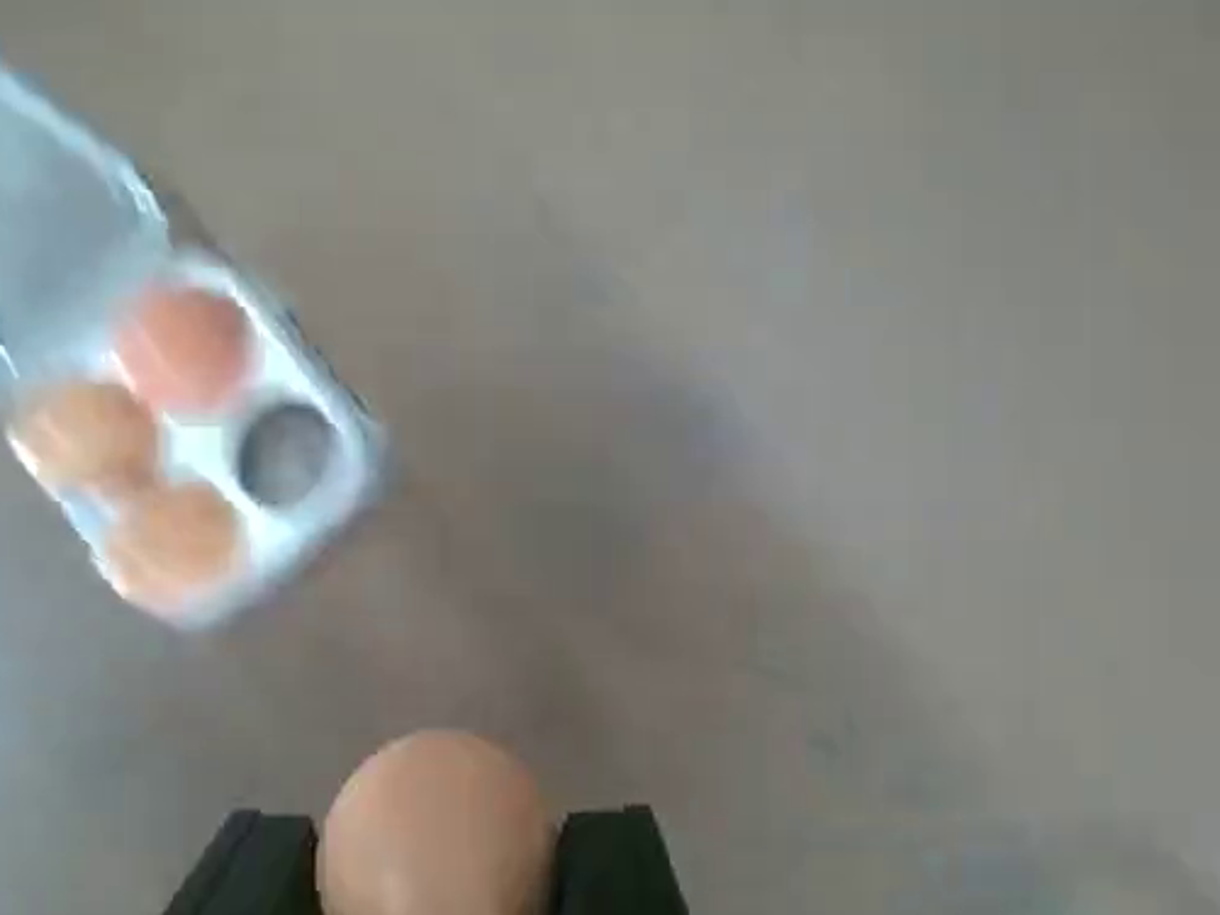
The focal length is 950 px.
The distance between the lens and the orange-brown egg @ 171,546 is 32.0 centimetres.
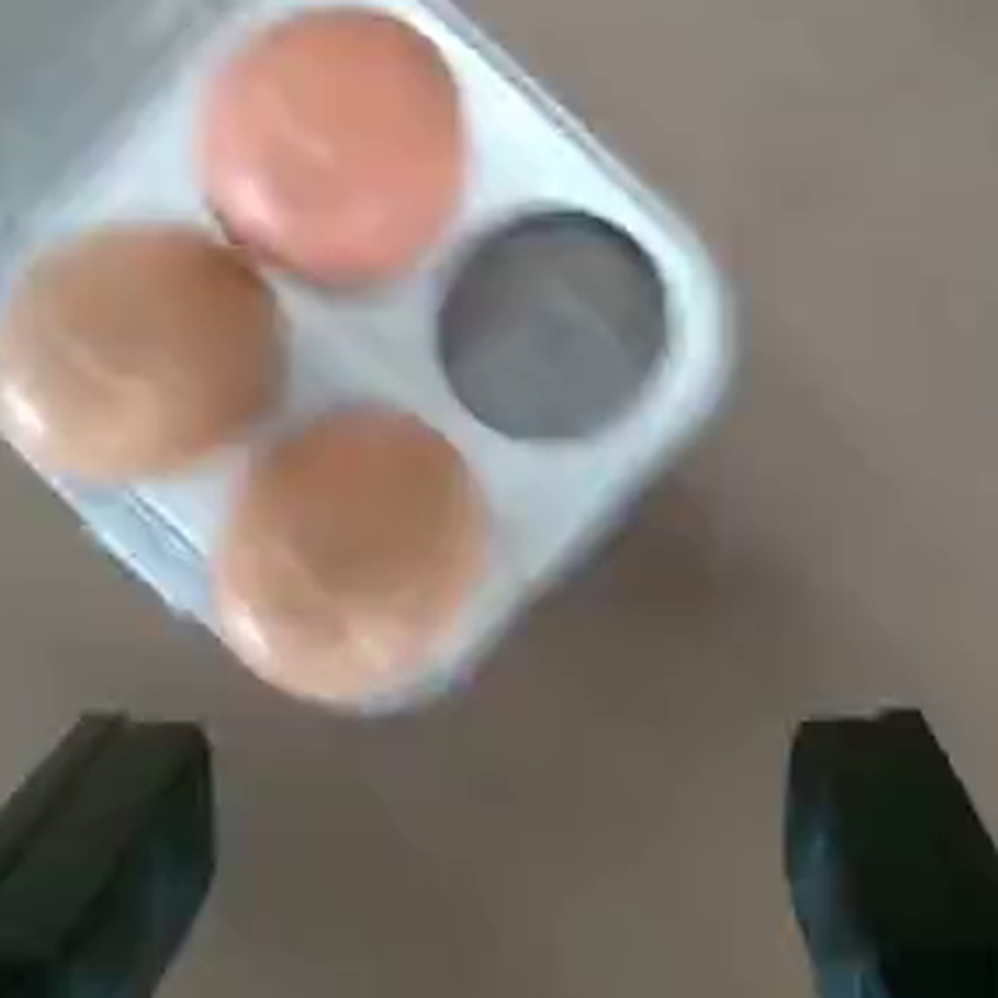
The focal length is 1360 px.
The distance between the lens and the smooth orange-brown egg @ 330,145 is 19.4 centimetres.
